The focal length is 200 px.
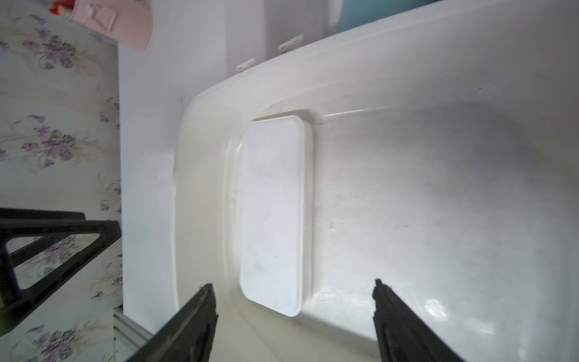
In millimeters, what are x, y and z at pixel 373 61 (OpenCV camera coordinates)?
(61, -80, 146)

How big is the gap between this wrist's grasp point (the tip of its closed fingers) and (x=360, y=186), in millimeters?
136

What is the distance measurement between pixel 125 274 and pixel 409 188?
636 mm

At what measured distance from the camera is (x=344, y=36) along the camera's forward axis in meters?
0.135

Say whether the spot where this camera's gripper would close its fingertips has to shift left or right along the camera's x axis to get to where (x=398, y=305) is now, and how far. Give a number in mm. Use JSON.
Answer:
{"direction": "right", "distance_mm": 41}

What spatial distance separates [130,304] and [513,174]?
2.308 ft

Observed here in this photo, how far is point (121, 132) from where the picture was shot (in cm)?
51.0

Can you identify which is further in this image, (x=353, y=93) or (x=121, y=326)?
(x=121, y=326)

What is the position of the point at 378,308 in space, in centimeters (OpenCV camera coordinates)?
(3.9, 5.3, 9.0)

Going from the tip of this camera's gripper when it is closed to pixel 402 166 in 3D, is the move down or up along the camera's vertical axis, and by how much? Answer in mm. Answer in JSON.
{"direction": "up", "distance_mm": 62}

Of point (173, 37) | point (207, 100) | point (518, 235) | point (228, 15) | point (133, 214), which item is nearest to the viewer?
point (518, 235)

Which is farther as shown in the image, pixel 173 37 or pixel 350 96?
pixel 173 37

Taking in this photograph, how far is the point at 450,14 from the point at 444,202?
0.409 ft

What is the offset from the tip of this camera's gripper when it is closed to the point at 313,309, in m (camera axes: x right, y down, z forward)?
(0.026, 0.086, 0.135)

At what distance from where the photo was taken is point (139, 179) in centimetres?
46.0

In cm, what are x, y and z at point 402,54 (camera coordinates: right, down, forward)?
(7.6, -7.9, 13.6)

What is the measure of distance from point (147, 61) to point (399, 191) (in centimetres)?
54.3

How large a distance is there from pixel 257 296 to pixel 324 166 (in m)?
0.164

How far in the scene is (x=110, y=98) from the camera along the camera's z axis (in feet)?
1.896

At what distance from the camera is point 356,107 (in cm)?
20.5

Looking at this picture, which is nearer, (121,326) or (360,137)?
(360,137)

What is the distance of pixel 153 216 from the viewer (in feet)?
1.404

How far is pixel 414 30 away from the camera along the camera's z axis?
118 millimetres

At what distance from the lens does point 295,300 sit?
215 millimetres

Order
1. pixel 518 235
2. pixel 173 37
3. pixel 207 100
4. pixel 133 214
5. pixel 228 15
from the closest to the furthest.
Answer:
pixel 518 235, pixel 207 100, pixel 228 15, pixel 173 37, pixel 133 214

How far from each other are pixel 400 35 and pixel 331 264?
19.4 cm

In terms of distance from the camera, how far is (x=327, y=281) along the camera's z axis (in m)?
0.221
